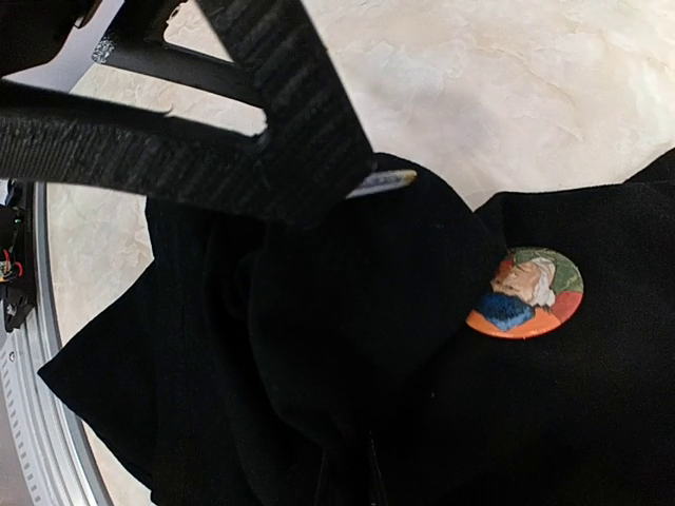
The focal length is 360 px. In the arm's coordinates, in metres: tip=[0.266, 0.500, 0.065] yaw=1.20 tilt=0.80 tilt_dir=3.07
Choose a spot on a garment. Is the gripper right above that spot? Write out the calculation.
Garment: at (306, 368)
Where the gripper would land: (376, 417)
Error right in the image ≈ -0.004 m
Error up in the image ≈ 0.021 m
Image right, in the arm's axes = (cos(yaw), sin(yaw)) = (cos(1.20), sin(1.20)) = (0.362, 0.932)
Image up, in the arm's axes = (-sin(yaw), cos(yaw)) = (-0.932, 0.362)
Move = error right · image right + error up · image up = -0.004 · (0.362, 0.932) + 0.021 · (-0.932, 0.362) = (-0.021, 0.004) m
New position = tip + move = (0.266, 0.500) + (-0.021, 0.004) = (0.245, 0.504) m
Distance to move = √((-0.021)² + 0.004²) = 0.021 m
Lined up (within 0.02 m)? 0.021 ≥ 0.02, so no
